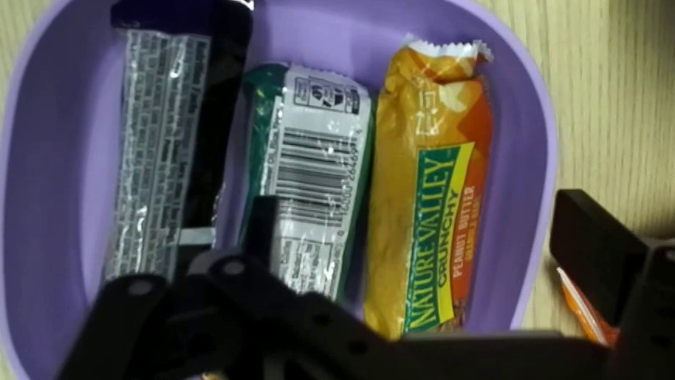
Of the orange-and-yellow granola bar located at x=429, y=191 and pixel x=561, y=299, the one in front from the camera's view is the orange-and-yellow granola bar located at x=429, y=191.
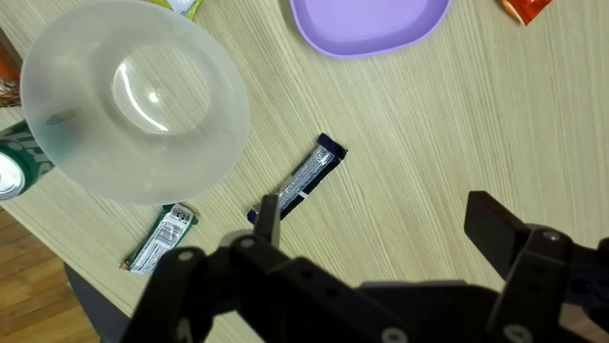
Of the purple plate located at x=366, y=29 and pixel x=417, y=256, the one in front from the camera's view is the purple plate located at x=366, y=29.
